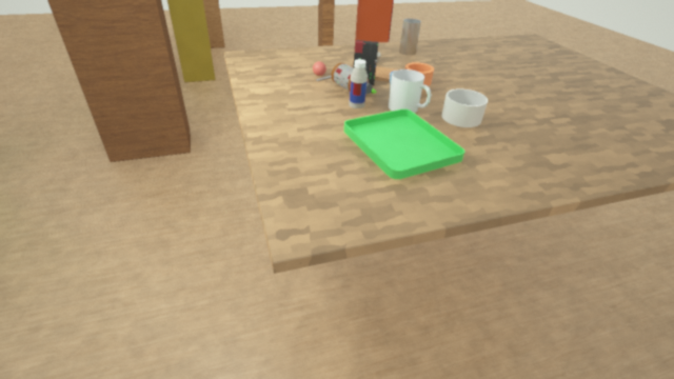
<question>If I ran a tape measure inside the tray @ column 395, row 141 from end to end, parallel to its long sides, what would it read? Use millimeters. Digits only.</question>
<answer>249</answer>
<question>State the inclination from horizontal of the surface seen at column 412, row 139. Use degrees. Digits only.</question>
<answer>0</answer>
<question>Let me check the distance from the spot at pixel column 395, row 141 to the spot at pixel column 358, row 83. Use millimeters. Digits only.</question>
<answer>222</answer>
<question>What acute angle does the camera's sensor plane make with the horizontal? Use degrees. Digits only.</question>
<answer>52</answer>
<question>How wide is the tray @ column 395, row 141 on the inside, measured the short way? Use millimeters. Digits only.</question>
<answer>204</answer>
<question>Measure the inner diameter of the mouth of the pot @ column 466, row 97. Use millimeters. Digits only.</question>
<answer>105</answer>
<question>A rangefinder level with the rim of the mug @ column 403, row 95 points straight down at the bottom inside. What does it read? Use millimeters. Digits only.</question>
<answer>94</answer>
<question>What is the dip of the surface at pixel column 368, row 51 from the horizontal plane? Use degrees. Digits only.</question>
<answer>90</answer>
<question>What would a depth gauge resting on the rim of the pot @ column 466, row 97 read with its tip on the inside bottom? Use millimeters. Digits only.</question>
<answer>59</answer>
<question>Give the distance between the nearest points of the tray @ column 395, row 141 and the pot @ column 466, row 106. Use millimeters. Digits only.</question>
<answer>87</answer>
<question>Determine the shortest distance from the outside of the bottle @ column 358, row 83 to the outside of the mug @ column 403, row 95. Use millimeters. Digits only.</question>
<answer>70</answer>
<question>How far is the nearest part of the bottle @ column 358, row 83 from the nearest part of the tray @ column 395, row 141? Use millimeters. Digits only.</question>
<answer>90</answer>
